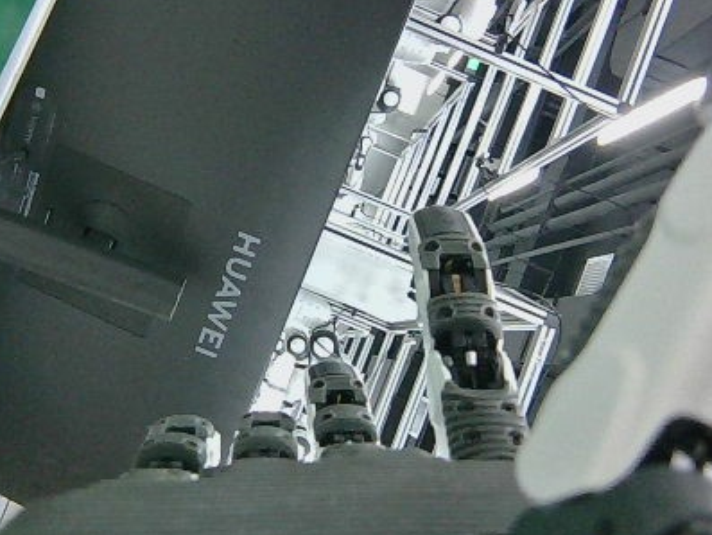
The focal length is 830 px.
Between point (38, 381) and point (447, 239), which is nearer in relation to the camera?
point (447, 239)

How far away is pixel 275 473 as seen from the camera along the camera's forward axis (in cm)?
10.0

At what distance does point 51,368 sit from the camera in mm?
667

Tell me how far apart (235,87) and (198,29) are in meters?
0.05

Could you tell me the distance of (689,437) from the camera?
73mm

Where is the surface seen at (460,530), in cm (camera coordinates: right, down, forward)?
(1.1, 2.7, 8.7)

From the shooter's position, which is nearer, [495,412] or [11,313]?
[495,412]

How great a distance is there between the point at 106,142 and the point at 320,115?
6.59 inches

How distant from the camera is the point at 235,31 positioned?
1.995 ft

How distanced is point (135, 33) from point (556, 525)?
60.3 cm

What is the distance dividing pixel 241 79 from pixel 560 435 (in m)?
0.57

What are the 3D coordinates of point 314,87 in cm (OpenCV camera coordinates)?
(-3.1, -13.3, 61.1)

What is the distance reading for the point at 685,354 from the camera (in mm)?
72

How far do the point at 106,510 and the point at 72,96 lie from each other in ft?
1.94

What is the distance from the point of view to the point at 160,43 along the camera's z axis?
2.013 feet

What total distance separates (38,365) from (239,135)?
0.25 meters

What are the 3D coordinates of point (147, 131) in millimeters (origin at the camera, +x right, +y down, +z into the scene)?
(-159, -104, 625)

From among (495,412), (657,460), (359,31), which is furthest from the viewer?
(359,31)

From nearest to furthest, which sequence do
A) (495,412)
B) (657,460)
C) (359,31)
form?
1. (657,460)
2. (495,412)
3. (359,31)

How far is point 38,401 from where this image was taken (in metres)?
0.67

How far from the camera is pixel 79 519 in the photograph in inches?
3.45

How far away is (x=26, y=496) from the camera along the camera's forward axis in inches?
27.09

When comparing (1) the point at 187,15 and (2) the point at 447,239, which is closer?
(2) the point at 447,239
